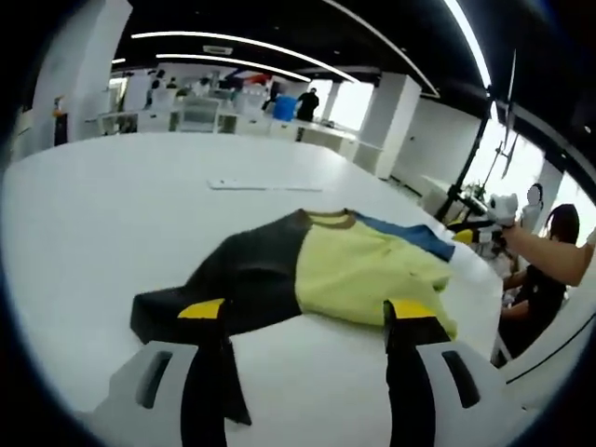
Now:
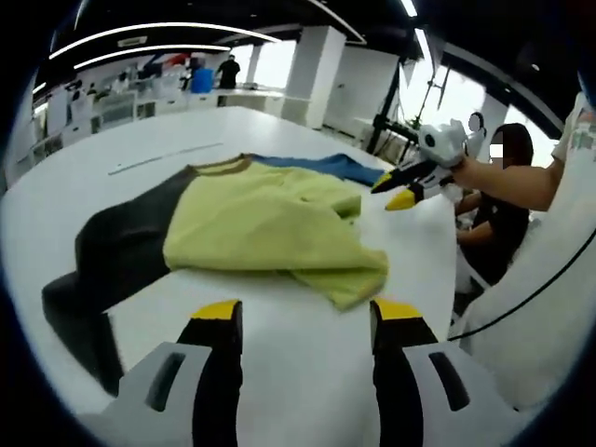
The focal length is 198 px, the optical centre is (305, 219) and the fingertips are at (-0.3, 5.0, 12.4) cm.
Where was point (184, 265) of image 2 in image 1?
[316, 311]
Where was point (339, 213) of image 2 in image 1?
[434, 288]
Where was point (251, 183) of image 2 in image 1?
[364, 246]
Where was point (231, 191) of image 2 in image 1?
[348, 249]
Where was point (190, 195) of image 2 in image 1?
[310, 243]
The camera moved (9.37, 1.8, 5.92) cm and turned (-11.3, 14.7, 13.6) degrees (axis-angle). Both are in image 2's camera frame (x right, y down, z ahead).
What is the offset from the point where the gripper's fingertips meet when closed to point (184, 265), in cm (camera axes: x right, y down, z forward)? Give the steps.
Match in image 1: (316, 311)
Lens distortion: too large to triangulate
Depth by eye ~ 16.1 cm
Right of the camera ~ -11.6 cm
Down from the camera ~ 4.5 cm
Offset = (right, down, depth) - fingertips = (-11.6, 4.5, 16.1) - (-0.3, 5.0, 12.4) = (-11.3, -0.5, 3.7) cm
If I closed now, would that point be between the fingertips? no
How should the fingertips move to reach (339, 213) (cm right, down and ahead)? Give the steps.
Match in image 1: (434, 288)
Lens distortion: too large to triangulate
Depth by eye ~ 22.9 cm
Right of the camera = (x - centre x) * depth / focal length = (339 - 305) * 22.9 / 198 = 3.9 cm
Down from the camera = (y - centre y) * depth / focal length = (213 - 219) * 22.9 / 198 = -0.7 cm
Offset = (right, down, depth) - fingertips = (3.9, -0.7, 22.9) - (-0.3, 5.0, 12.4) = (4.2, -5.7, 10.5) cm
If I closed now, would that point be between the fingertips? no
